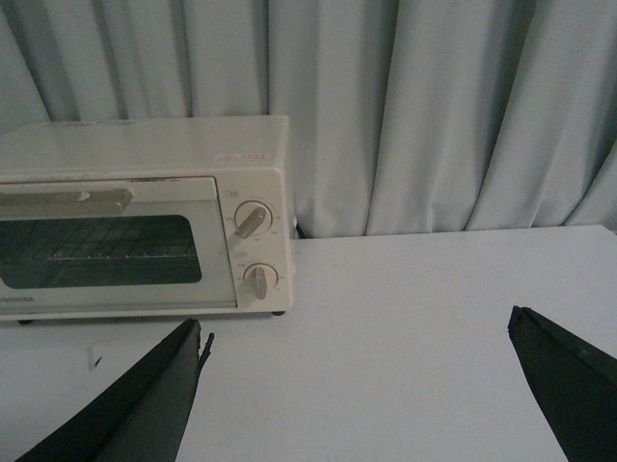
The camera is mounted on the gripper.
Prompt: How far into the scene is pixel (566, 245), counting from the camera? (in cm)
Response: Maybe 59.6 centimetres.

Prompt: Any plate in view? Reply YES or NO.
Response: NO

Prompt: Where in the image do you see the oven, and how far from the camera (in cm)? It may not be in the frame, in which case answer 'skip'.
Response: (146, 217), 38.5 centimetres

